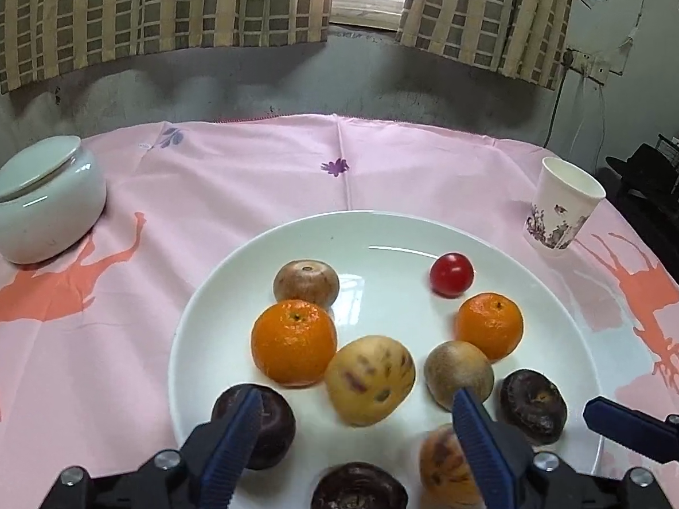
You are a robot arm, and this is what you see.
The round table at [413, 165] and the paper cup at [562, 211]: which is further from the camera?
round table
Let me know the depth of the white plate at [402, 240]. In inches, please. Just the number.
11
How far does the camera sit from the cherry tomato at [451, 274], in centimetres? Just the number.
24
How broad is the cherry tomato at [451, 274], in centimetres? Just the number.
3
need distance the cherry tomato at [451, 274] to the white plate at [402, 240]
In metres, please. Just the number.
0.05
